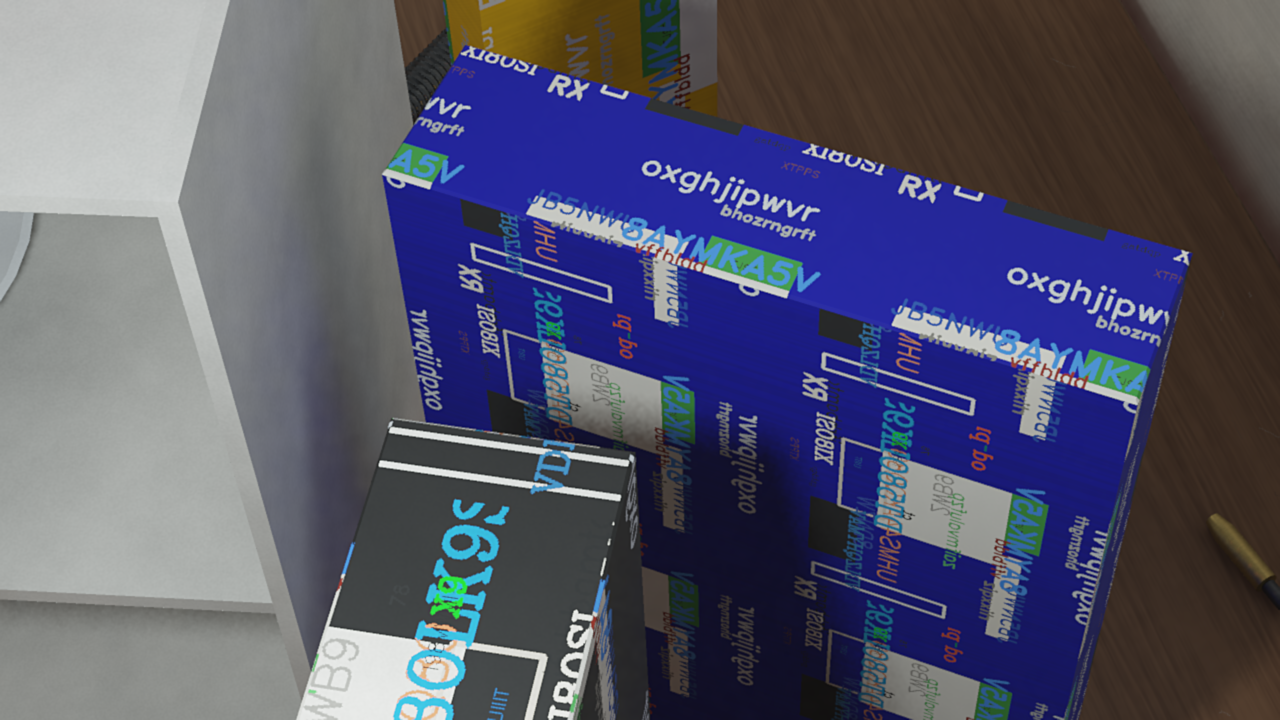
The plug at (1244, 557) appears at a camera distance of 84.0 cm.
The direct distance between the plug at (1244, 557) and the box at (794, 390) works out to 28.9 cm.
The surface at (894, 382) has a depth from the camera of 59.8 cm.
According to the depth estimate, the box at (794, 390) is 61.9 cm from the camera.
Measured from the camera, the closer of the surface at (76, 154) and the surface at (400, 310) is the surface at (76, 154).
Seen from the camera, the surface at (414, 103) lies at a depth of 96.6 cm.
